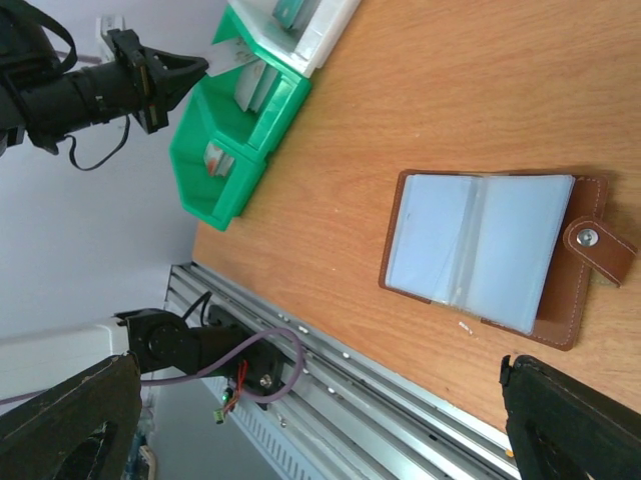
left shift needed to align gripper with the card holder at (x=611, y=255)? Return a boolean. False
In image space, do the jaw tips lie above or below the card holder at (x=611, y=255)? Below
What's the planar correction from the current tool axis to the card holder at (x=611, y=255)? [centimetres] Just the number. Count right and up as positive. [15.3, -2.6]
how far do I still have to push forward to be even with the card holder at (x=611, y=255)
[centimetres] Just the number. 11.1
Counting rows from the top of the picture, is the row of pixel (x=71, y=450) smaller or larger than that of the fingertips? Larger
